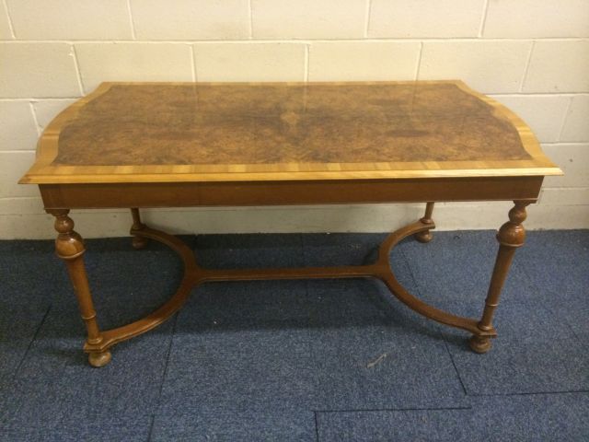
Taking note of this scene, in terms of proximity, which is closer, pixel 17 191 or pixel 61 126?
pixel 61 126

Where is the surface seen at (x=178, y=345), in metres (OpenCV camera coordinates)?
(-0.38, 0.40, 1.57)

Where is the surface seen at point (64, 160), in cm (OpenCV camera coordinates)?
(-57, -15, 120)

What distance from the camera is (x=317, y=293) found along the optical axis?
1794 millimetres

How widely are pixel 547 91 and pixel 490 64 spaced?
268 mm

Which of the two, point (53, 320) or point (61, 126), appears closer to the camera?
point (61, 126)

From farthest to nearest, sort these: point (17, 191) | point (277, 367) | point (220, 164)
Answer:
point (17, 191)
point (277, 367)
point (220, 164)

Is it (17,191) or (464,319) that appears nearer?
(464,319)

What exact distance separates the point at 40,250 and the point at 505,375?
1799 mm

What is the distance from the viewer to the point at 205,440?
1.28m

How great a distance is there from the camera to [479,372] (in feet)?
4.91

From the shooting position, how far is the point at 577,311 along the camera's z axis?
1.73 metres

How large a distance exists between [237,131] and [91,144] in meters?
0.39

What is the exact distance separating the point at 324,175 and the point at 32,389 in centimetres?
105

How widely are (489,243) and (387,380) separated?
92 centimetres

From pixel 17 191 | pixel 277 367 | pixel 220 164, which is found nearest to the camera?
pixel 220 164

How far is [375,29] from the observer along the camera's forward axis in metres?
1.69

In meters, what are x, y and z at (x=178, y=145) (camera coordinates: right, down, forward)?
(-0.31, -0.20, 1.28)

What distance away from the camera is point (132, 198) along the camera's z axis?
3.94 feet

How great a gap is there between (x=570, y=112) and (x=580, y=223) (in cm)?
56

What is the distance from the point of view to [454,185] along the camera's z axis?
1238mm

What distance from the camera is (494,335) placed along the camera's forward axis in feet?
5.06

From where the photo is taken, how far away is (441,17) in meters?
1.68
